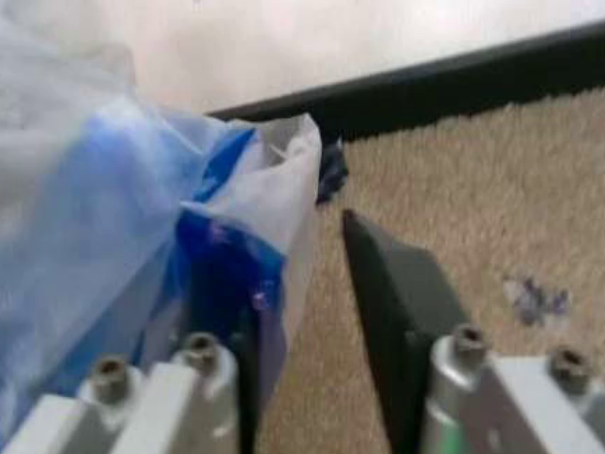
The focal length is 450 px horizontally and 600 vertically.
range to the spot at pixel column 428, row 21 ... 38.4 cm.
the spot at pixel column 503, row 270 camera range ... 34.2 cm.
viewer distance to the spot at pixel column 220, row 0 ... 36.8 cm.
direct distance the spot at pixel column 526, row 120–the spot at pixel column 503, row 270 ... 12.4 cm.
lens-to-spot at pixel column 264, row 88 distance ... 41.6 cm.
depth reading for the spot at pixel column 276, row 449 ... 31.4 cm.
